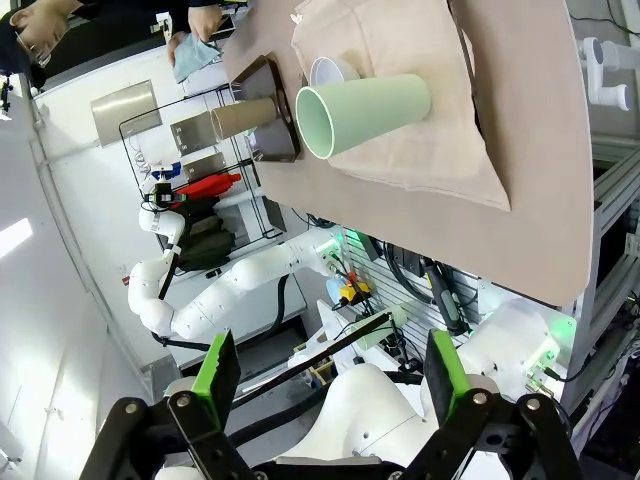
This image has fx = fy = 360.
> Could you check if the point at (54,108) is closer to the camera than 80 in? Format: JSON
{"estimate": false}
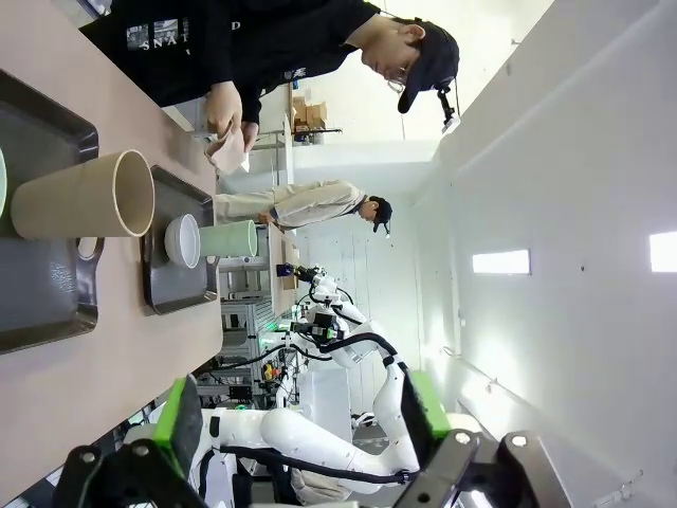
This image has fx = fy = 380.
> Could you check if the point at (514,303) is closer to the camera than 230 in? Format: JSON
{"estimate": true}
